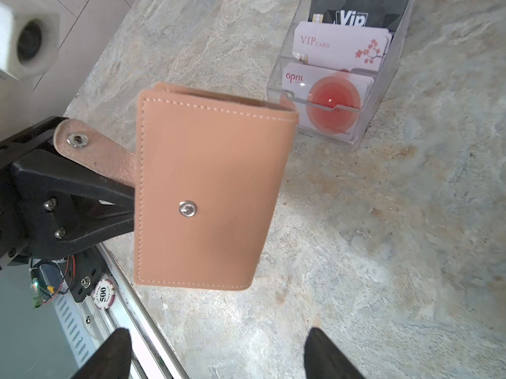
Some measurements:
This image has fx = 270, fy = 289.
1. To line up with the gripper, should the pale pink card travel right or left across the picture?
left
2. Which way, left or right, should the pale pink card be dragged across the image to reach the metal stud?
left
3. Determine whether the card holder located at [208, 191] is down or up from the pale pink card in the image.
down
4. Toward the metal stud, does the pale pink card need to move up or down in the image?
down
5. is the pale pink card left or right of the card holder located at [208, 191] in this picture?
right
6. Answer farther or closer: relative to the camera, which way must the card holder located at [208, 191] move to reach the pale pink card?
farther
7. Camera-relative depth: does the pale pink card move closer or farther to get to the metal stud?
closer
